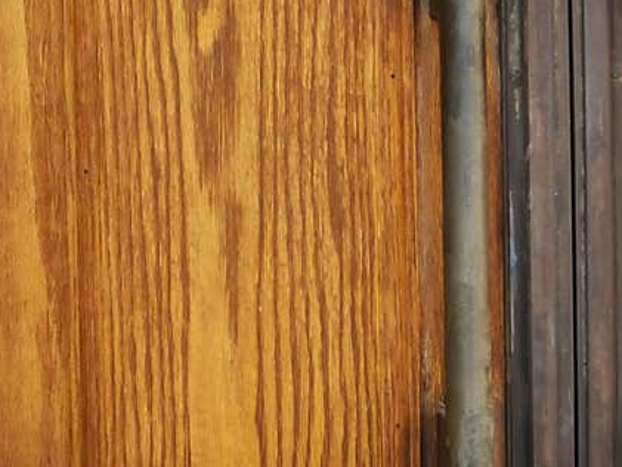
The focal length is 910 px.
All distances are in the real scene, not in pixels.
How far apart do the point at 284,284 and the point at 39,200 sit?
5.7 inches

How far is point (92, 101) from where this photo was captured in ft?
1.67

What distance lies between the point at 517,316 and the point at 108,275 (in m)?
0.23

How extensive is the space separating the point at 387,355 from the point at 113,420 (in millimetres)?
159

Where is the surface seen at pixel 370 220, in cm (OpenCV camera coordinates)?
(3, -1, 50)

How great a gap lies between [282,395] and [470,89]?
0.65ft

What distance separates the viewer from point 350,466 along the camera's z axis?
0.51m

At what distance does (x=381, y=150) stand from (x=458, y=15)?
0.08m

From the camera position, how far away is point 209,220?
507 millimetres

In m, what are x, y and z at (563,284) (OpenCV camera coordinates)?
(0.14, 0.03, 0.50)

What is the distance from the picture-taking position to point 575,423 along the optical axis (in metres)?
0.50

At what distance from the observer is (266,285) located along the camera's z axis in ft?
1.66

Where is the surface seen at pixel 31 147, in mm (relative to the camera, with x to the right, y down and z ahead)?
(-154, -48, 509)

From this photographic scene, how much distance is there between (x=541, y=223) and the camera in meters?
0.50

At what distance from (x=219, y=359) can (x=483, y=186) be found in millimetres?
175

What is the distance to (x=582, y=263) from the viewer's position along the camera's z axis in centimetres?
50

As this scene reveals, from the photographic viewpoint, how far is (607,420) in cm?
50

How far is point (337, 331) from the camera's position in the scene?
1.66ft
